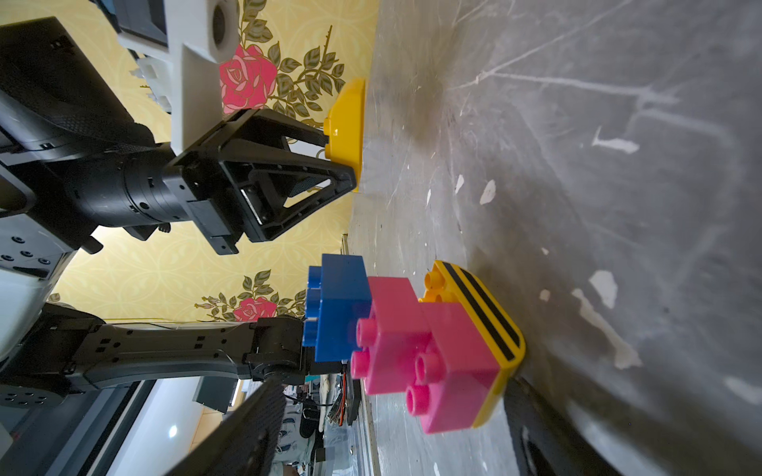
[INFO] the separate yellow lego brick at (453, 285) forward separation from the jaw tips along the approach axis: 31 mm
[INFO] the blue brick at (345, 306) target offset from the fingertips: 16 mm to the left; 25 mm up; 13 mm forward
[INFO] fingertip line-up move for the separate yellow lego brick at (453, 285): 26 mm to the right; 21 mm up
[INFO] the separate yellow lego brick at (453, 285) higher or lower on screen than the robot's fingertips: higher
